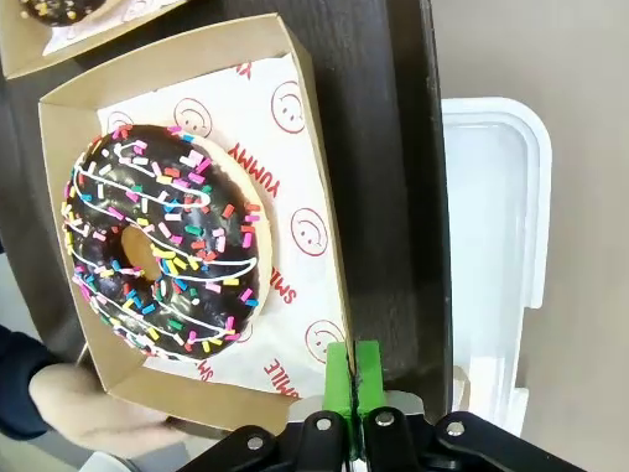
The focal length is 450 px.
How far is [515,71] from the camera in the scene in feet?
1.025

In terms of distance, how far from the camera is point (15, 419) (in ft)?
0.855

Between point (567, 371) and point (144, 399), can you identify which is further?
point (567, 371)

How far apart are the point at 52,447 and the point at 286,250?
3.872 m

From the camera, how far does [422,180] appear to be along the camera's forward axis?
152 mm

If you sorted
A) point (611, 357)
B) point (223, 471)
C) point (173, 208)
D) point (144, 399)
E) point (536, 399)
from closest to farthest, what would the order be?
1. point (223, 471)
2. point (173, 208)
3. point (144, 399)
4. point (611, 357)
5. point (536, 399)

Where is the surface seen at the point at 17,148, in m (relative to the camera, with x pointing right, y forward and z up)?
(-0.181, 0.228, 0.052)

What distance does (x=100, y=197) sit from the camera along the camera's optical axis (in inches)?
5.96

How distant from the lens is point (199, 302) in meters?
0.152

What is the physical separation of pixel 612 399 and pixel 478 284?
22.4cm

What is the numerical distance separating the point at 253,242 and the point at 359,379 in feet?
0.183

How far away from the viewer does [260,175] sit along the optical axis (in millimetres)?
157

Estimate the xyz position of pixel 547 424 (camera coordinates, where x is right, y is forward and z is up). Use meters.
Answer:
(0.260, 0.428, -0.214)

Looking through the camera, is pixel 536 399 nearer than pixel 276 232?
No

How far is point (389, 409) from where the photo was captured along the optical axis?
105 mm

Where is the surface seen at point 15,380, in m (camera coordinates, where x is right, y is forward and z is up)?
(-0.216, 0.260, -0.103)

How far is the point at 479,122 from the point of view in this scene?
1.032 ft

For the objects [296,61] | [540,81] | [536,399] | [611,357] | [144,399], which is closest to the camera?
[296,61]

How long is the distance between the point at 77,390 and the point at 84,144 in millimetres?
156

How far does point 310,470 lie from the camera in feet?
0.277

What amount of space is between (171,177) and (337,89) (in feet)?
0.212

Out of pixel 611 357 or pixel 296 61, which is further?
pixel 611 357

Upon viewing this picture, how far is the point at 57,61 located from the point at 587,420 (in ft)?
1.861
